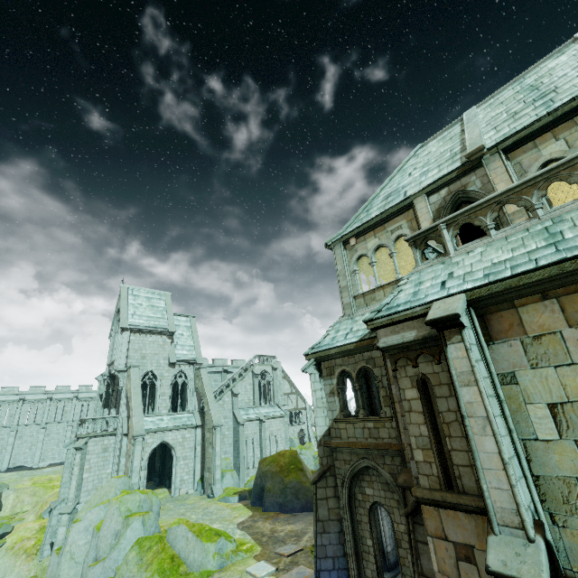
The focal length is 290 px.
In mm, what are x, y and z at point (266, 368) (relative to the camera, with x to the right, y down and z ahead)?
(-3060, 10929, 39969)

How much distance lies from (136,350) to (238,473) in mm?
17216

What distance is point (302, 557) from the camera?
13492 mm

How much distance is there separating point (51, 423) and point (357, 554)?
60.8m

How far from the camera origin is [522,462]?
5.40m

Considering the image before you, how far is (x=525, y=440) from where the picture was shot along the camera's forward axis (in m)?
5.61

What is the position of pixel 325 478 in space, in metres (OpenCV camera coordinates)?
(1.41, 7.29, 11.14)

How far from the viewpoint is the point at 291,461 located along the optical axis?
2341cm

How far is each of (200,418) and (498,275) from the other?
3136 cm

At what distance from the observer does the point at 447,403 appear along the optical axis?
680 cm

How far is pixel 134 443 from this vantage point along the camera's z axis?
22812 millimetres

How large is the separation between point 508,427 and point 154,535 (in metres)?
20.4

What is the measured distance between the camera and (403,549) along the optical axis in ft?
30.0

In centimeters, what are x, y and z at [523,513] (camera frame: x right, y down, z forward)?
(396, 379, 488)

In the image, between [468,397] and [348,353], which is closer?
[468,397]

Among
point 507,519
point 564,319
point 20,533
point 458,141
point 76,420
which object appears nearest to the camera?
point 507,519

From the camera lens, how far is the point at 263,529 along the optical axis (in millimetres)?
17609

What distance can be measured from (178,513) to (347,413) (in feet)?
63.2

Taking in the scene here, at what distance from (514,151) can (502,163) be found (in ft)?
1.67

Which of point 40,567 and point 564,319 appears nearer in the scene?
point 564,319

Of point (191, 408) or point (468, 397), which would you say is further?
point (191, 408)

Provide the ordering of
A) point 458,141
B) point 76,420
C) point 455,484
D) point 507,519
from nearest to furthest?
point 507,519 → point 455,484 → point 458,141 → point 76,420

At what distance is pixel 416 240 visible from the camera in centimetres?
913
